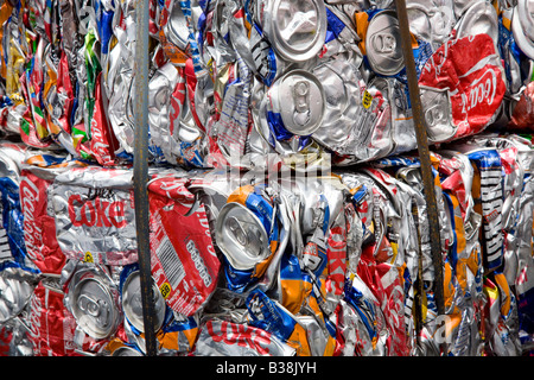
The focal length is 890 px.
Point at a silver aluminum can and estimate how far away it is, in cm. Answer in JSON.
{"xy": [239, 341], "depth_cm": 71.1}
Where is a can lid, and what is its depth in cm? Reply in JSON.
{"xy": [241, 236], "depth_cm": 70.9}
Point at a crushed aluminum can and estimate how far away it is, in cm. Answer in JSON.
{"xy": [180, 246], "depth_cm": 73.8}
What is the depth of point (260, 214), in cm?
69.3
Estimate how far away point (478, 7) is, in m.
0.795
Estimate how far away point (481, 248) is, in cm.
83.2
